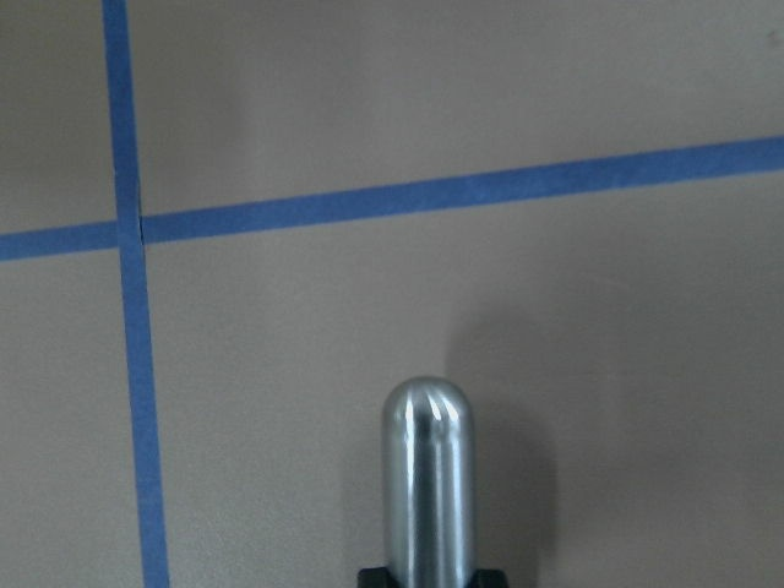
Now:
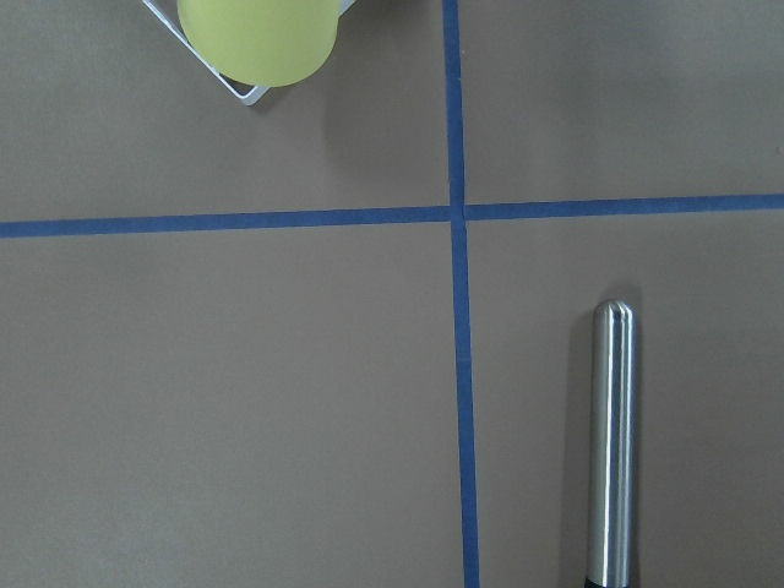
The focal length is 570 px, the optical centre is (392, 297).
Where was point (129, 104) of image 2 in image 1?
out of view
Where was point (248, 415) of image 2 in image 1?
out of view
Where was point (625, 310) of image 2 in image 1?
[443, 409]
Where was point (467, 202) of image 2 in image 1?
[145, 212]
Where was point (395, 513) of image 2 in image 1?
out of view
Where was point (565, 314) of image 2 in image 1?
[326, 415]
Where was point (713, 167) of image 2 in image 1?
[619, 93]
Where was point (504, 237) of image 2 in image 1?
[209, 270]
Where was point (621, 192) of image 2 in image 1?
[424, 167]
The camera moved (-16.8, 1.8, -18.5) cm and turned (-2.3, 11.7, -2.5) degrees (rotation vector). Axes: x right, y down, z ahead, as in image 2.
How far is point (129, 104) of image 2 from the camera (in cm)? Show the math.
Match in image 1: out of view, so can't triangulate
Estimated depth ~ 35.4 cm
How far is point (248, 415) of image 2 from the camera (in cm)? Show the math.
Match in image 1: out of view, so can't triangulate
Estimated depth ~ 36.2 cm
